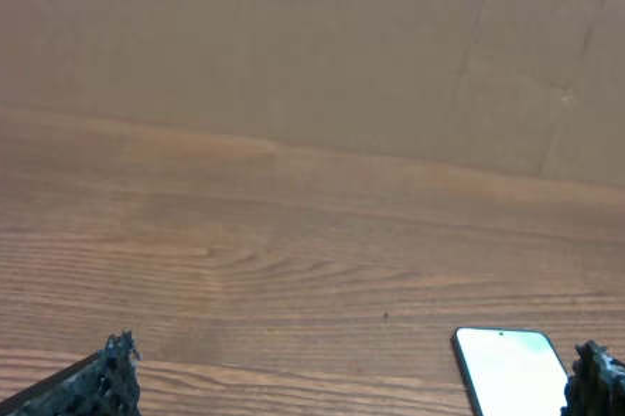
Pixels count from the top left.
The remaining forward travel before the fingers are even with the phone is 16.4 cm.
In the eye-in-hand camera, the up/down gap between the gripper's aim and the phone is 16.7 cm down.
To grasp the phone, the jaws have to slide right.
